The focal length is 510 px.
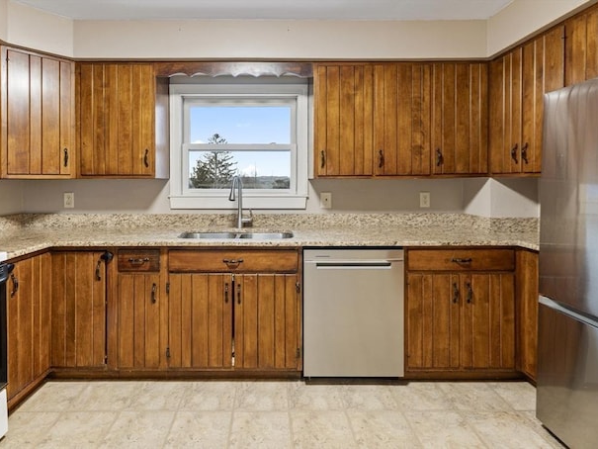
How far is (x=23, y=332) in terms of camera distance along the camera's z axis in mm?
2672

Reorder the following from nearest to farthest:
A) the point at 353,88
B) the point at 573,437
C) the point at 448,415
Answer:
1. the point at 573,437
2. the point at 448,415
3. the point at 353,88

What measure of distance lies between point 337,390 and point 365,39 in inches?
86.7

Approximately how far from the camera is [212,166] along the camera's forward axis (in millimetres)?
3775

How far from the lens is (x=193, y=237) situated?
349cm

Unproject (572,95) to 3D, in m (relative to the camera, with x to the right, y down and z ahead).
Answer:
(1.16, -0.54, 2.14)

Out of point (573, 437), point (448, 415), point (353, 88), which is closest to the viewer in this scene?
point (573, 437)

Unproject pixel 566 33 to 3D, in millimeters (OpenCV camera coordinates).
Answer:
(1349, -964, 2556)

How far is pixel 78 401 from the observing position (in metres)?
2.78

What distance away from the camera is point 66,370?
3.04 metres

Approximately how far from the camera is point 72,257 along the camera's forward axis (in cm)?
300

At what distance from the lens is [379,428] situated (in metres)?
2.48

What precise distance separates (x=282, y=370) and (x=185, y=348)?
1.96ft

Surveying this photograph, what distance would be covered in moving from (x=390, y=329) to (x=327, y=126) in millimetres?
1361

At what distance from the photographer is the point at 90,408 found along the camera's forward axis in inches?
106

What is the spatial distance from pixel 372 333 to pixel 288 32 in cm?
197

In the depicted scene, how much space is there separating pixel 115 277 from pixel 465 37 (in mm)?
2680

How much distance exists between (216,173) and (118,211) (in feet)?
2.51

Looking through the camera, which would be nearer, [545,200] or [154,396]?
[545,200]

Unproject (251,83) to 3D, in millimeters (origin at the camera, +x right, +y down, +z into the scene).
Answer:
(-345, -1022, 3666)

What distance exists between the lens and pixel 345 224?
12.2ft

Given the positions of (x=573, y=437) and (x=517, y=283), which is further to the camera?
(x=517, y=283)

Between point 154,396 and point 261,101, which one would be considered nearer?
point 154,396
